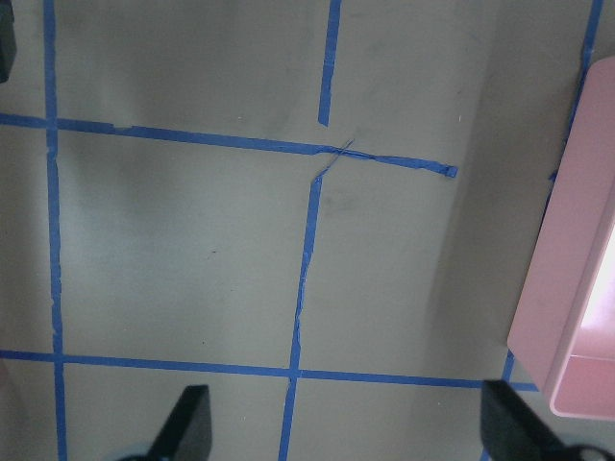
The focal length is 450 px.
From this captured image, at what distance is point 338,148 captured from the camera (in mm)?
425

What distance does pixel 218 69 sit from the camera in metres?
0.400

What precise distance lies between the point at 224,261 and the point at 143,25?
0.226 meters

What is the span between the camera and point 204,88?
1.325 ft

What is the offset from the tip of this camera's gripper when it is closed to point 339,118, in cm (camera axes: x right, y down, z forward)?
(1.6, -16.2, 25.8)

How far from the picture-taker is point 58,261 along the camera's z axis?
0.437 metres

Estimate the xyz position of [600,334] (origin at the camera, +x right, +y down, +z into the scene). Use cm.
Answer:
(32.1, 11.5, 49.1)

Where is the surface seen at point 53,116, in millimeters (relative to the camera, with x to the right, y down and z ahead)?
(-231, -103, 401)

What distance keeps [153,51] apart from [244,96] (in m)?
0.087

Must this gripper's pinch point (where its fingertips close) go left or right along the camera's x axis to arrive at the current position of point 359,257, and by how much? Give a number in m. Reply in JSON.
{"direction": "right", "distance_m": 0.039}

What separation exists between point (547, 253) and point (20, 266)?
0.517m

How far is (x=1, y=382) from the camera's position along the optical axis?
1.531 ft

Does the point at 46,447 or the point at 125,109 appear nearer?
the point at 125,109

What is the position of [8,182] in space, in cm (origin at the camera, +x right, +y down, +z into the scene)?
(-28.1, -4.4, 41.5)

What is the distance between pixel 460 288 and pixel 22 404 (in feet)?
1.584

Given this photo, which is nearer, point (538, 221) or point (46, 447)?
point (538, 221)

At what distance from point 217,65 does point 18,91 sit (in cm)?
17.8

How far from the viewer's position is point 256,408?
1.616 ft

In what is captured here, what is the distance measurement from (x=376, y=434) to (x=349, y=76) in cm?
39.1

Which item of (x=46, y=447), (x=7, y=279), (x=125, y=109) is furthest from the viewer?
(x=46, y=447)

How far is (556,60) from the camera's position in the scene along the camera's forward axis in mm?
416

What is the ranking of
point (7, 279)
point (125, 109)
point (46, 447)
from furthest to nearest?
point (46, 447) > point (7, 279) > point (125, 109)

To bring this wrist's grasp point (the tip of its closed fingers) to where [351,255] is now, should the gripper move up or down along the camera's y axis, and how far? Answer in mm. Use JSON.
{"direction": "up", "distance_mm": 32}

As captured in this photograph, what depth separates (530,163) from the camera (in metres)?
0.441

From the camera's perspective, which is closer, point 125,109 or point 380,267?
point 125,109

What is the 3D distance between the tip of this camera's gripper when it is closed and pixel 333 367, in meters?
0.338

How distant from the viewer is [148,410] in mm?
486
